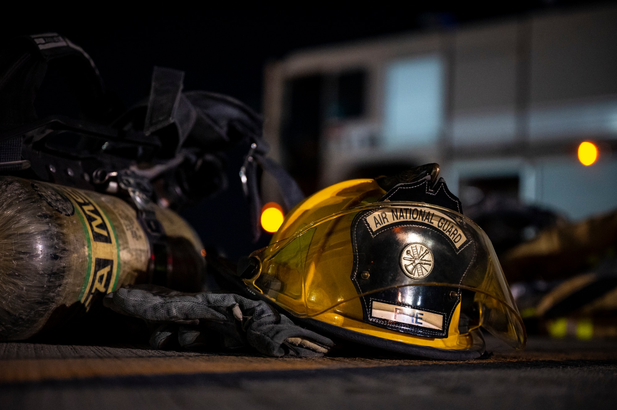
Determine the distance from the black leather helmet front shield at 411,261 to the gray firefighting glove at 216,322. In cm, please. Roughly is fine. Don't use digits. twenty-one centimetres
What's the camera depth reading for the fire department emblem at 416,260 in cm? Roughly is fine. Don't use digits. sixty-nine centimetres
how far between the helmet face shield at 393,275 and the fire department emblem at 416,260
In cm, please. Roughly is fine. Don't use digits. three centimetres
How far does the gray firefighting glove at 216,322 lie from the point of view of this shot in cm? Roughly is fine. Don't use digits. seventy centimetres
